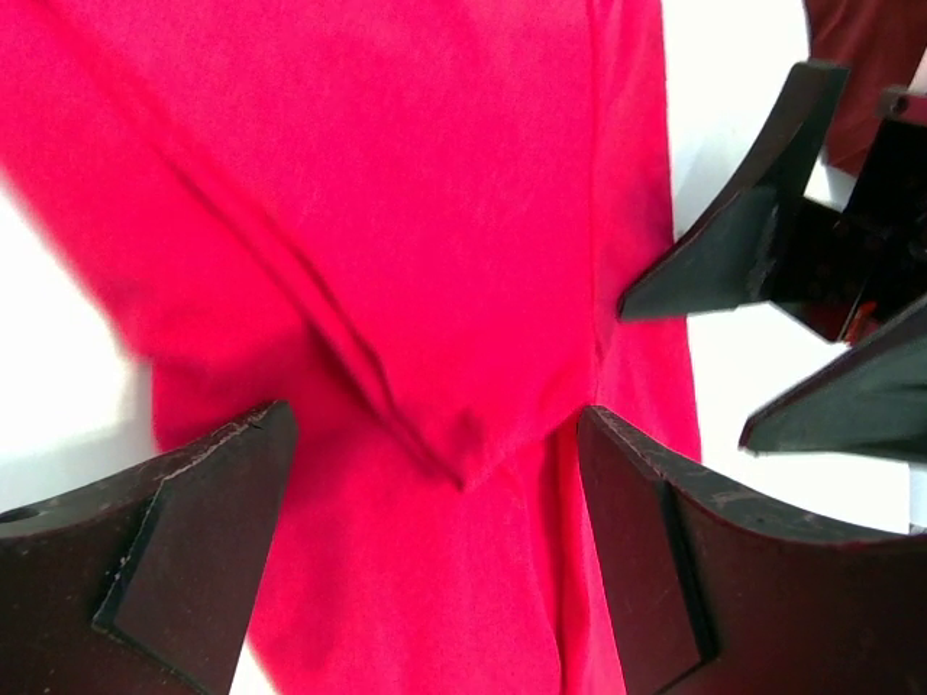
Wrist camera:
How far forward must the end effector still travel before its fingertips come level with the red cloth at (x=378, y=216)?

0.043 m forward.

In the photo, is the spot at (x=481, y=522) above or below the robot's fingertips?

The spot at (x=481, y=522) appears below the robot's fingertips in the photo.

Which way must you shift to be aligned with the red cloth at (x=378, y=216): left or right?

Looks like left.

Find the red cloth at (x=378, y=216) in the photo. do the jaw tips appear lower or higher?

In the photo, the jaw tips appear lower than the red cloth at (x=378, y=216).

